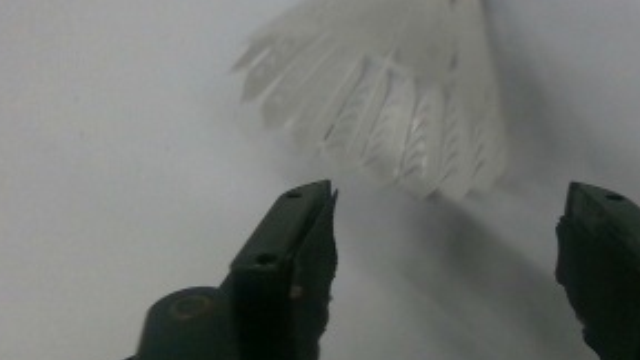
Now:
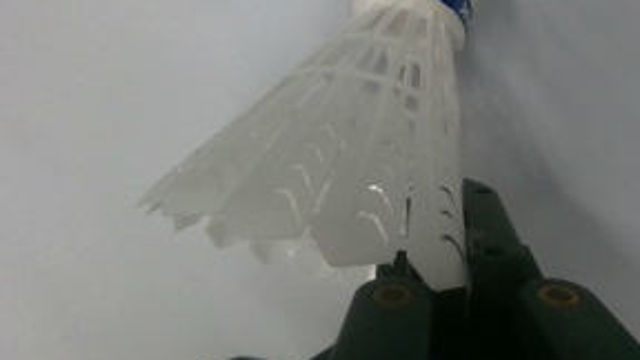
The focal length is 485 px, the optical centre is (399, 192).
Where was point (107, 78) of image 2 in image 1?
[88, 122]
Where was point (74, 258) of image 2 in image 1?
[66, 292]
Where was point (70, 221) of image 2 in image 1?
[60, 257]
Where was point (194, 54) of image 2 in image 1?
[164, 90]
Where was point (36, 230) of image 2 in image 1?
[28, 270]
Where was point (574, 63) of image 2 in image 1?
[493, 51]
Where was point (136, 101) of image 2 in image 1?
[115, 138]
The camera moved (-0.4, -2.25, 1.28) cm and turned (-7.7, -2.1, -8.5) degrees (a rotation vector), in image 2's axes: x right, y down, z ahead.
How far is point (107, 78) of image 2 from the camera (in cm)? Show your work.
Match in image 1: (88, 122)
Lens distortion: small
Corrected for the turn = (88, 122) rotated by (7.7, 2.1, 8.5) degrees = (121, 11)
Disparity in y = 11 - 78 = -67 px
Pixels from centre = 11 - 192 = -181 px
Depth = (focal length * move down - pixels from centre * move ahead) / disparity = (485 * (-2.25) - (-181) * 1.28) / (-67) = (-1091.25 - (-231.68)) / (-67) = -859.57 / (-67) = 12.8 cm
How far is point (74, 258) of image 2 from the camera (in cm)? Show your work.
Match in image 1: (66, 292)
Lens distortion: small
Corrected for the turn = (66, 292) rotated by (7.7, 2.1, 8.5) degrees = (89, 177)
Disparity in y = 177 - 258 = -81 px
Pixels from centre = 177 - 192 = -15 px
Depth = (focal length * move down - pixels from centre * move ahead) / disparity = (485 * (-2.25) - (-15) * 1.28) / (-81) = (-1091.25 - (-19.2)) / (-81) = -1072.05 / (-81) = 13.2 cm
